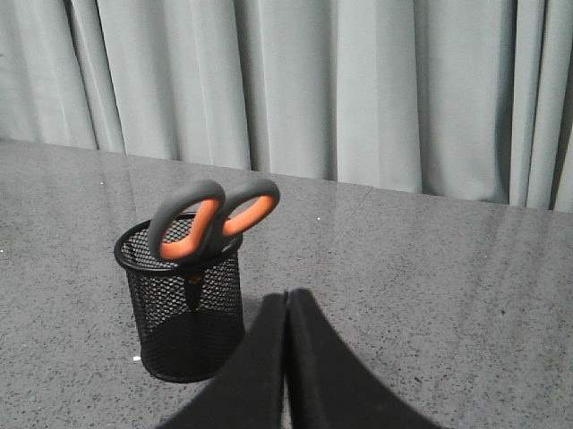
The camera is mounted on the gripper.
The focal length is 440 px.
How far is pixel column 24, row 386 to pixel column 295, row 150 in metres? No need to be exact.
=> 0.50 meters
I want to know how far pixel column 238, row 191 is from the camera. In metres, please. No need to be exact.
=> 0.25 meters
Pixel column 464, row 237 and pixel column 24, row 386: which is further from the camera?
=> pixel column 464, row 237
